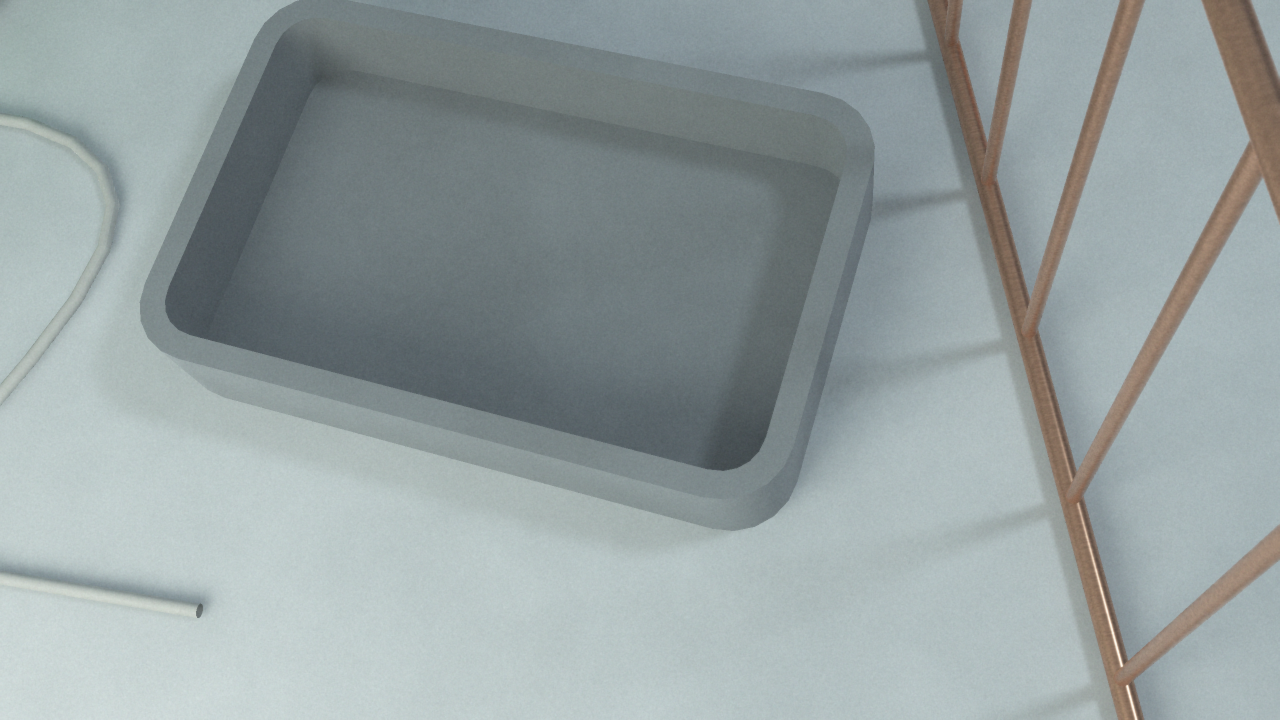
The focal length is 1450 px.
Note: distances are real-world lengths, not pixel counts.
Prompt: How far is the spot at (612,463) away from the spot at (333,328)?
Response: 4.1 inches

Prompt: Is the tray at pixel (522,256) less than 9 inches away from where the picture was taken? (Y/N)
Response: N

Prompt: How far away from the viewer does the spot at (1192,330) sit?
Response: 15.0 inches

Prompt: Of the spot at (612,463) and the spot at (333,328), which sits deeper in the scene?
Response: The spot at (333,328)

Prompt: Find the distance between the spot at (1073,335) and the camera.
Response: 15.1 inches

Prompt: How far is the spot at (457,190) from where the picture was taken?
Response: 16.6 inches

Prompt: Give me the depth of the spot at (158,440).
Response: 16.1 inches

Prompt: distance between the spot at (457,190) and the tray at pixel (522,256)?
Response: 1.2 inches

